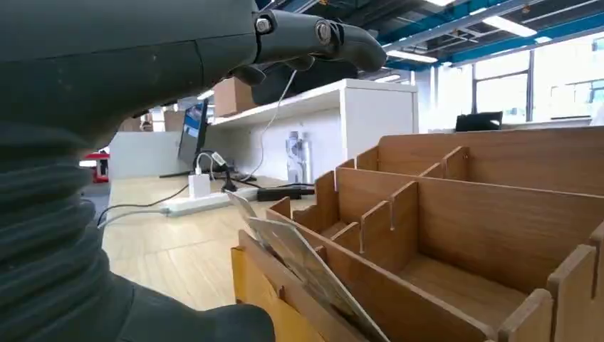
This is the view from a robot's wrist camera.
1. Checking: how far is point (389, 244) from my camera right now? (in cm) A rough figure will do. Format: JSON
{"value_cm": 19}
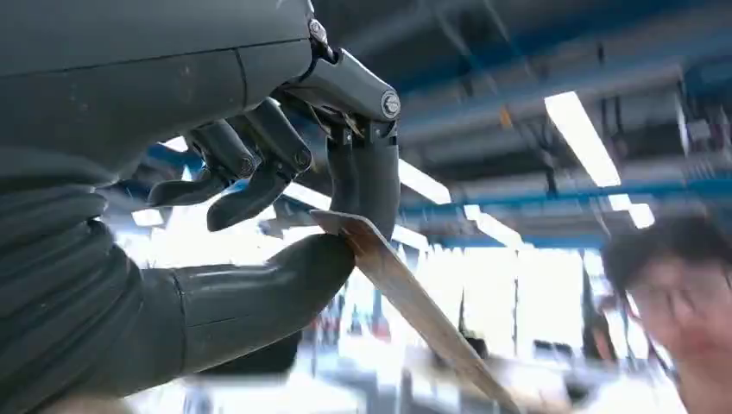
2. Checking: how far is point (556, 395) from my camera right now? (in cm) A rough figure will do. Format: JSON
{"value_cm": 254}
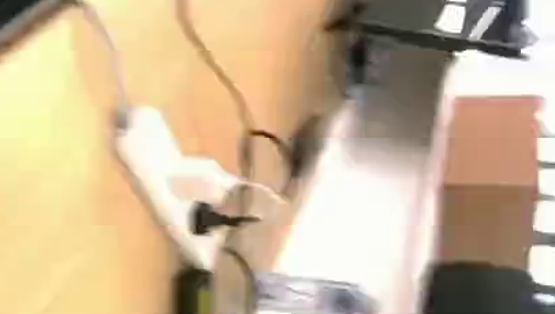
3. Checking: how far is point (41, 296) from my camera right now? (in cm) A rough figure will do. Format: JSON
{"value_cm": 40}
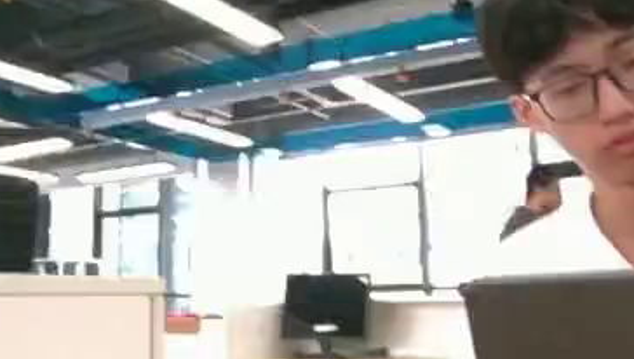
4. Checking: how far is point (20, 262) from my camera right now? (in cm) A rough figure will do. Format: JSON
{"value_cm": 75}
